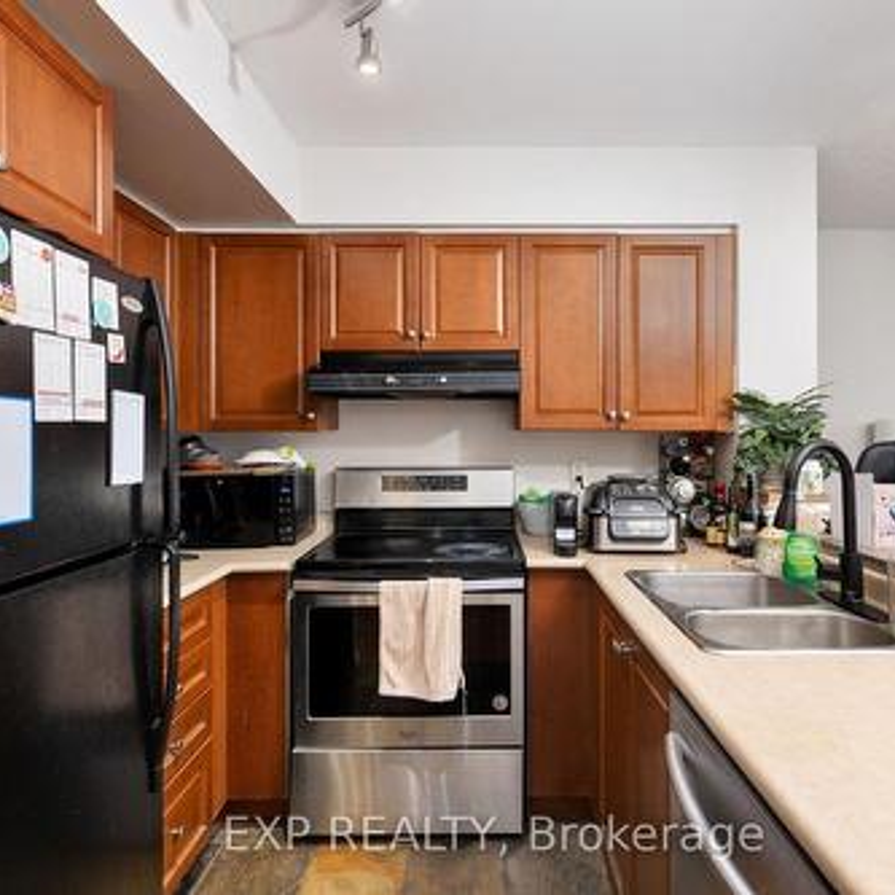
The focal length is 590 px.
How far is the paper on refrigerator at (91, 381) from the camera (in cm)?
104.9
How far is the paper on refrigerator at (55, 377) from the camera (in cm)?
95.8
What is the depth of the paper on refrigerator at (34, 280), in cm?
91.8
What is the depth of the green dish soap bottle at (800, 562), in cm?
167.0
